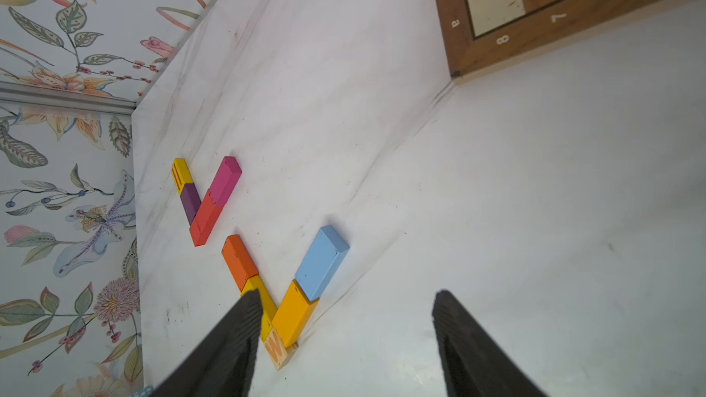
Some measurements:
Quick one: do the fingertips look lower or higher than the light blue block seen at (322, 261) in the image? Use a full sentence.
In the image, the fingertips appear lower than the light blue block seen at (322, 261).
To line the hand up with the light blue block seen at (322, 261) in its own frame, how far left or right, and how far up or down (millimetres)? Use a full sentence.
Aligning the claw with the light blue block seen at (322, 261) in the gripper's frame takes 22 millimetres left and 91 millimetres down.
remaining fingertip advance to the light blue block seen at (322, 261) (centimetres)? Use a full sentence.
For the fingertips to be even with the light blue block seen at (322, 261), the arm must advance 10.8 centimetres.
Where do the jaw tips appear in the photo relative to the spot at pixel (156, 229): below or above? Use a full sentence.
The jaw tips appear below the spot at pixel (156, 229) in the photo.
